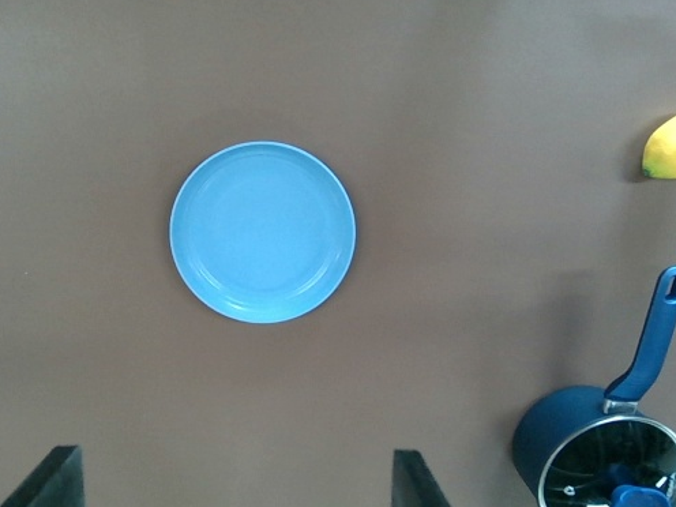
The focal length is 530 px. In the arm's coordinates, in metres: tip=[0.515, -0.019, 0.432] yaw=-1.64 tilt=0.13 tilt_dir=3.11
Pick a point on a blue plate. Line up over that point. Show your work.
Blue plate: pixel (263, 221)
Spot straight below the gripper: (261, 229)
Error right in the image: about 0.002 m
Error up in the image: about 0.009 m
Image right, in the arm's axes = (cos(yaw), sin(yaw)) = (cos(-1.64), sin(-1.64)) = (-0.069, -0.998)
Image up, in the arm's axes = (-sin(yaw), cos(yaw)) = (0.998, -0.069)
Move = error right * image right + error up * image up = 0.002 * (-0.069, -0.998) + 0.009 * (0.998, -0.069) = (0.009, -0.003) m
Target = tip + move = (0.515, -0.019) + (0.009, -0.003) = (0.524, -0.022) m
Length of the move = sqrt(0.009^2 + (-0.003)^2) = 0.009 m
Lined up already (within 0.02 m)? 0.009 < 0.02, so yes
